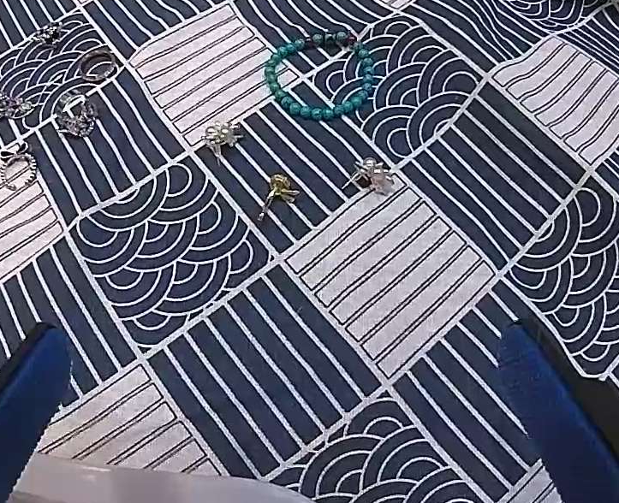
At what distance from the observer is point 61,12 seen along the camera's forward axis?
29.3cm

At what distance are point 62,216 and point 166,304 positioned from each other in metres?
0.071

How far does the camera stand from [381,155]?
10.32 inches

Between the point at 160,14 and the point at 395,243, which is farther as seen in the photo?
the point at 160,14

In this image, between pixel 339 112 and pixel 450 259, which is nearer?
pixel 450 259

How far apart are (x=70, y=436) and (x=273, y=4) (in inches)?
10.44

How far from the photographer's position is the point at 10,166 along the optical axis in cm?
25.0

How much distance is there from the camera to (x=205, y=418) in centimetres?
21.0

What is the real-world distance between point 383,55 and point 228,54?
0.293 ft

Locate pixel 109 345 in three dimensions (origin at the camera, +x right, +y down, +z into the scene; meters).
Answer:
(-0.087, 0.043, 0.219)

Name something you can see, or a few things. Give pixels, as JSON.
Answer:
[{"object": "turquoise bead bracelet", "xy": [321, 77]}]

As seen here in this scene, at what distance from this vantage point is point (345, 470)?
0.671 feet

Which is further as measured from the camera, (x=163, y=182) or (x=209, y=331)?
(x=163, y=182)

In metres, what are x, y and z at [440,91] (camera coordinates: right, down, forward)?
(0.072, -0.085, 0.270)

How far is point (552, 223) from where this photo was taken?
0.242 meters

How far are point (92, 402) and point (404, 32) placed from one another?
0.251 meters

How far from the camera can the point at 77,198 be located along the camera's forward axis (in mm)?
244

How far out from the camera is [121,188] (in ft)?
0.813
